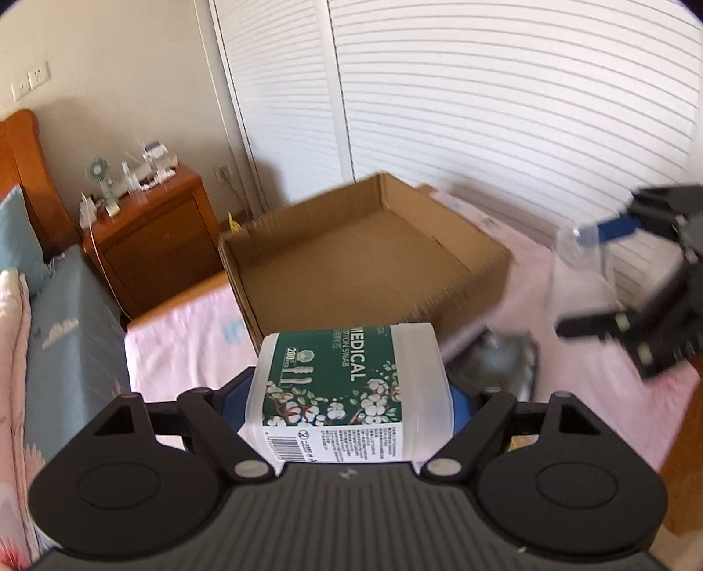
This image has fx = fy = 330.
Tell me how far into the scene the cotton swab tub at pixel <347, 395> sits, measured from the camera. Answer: 11.2 cm
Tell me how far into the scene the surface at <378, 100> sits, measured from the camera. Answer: 62.7 cm
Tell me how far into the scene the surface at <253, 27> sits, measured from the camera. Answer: 78.8 cm
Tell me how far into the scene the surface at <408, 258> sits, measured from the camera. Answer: 39.4 cm
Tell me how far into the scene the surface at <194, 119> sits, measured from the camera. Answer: 116.1 cm
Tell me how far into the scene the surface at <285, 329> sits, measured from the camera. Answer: 33.9 cm
